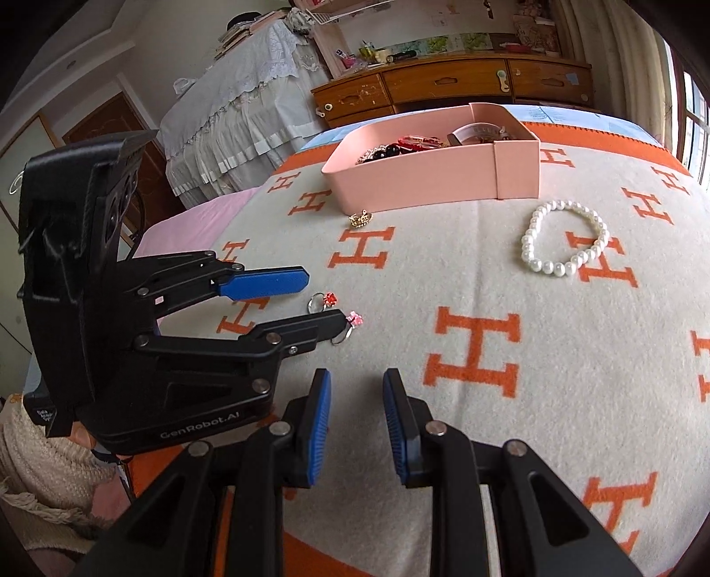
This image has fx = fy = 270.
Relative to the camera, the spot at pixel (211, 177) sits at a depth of 55.6 inches.
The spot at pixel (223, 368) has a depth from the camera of 4.0 inches.
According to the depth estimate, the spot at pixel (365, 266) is 7.2 inches from the camera.
